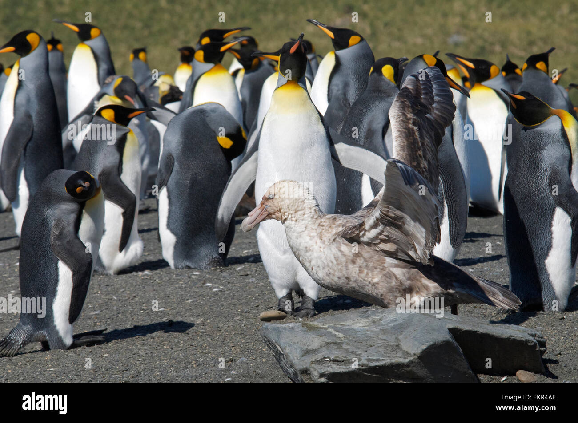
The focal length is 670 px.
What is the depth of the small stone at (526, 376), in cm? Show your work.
Edges: (515, 374), (537, 379)
Physical span ~ 10.0 cm
Span in pixels = sqrt((537 - 515)**2 + (379 - 374)**2) = 23 px
Distance = focal length * physical span / span in pixels = 670 * 10.0 / 23 = 291.3 cm
